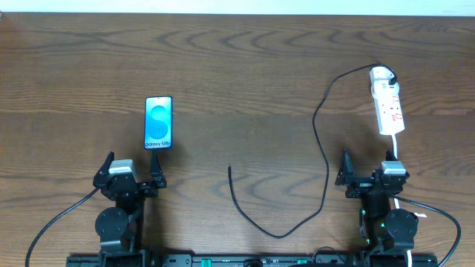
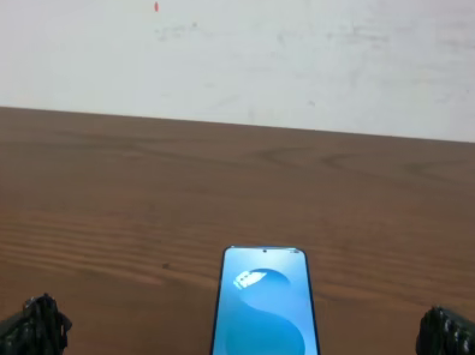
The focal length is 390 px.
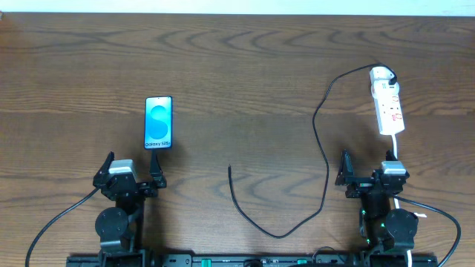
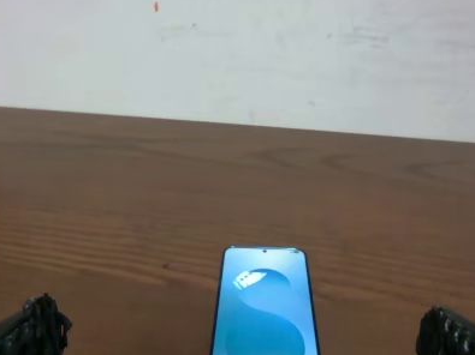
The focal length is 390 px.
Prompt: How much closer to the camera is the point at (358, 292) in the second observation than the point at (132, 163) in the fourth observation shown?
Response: 18.0 cm

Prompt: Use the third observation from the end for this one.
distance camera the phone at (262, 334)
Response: roughly 27.3 cm

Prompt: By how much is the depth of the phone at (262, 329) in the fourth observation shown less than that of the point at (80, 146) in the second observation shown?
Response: 26.3 cm

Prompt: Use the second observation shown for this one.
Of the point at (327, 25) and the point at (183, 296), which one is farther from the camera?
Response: the point at (327, 25)

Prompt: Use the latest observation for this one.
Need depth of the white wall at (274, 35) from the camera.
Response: roughly 55.5 cm

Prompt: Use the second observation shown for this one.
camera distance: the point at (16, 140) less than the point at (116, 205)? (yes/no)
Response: no

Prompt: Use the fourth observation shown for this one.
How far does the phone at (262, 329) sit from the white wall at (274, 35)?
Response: roughly 41.8 cm

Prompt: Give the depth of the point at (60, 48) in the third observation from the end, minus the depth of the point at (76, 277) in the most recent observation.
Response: 27.5 cm

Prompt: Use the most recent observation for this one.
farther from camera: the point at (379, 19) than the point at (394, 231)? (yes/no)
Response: yes

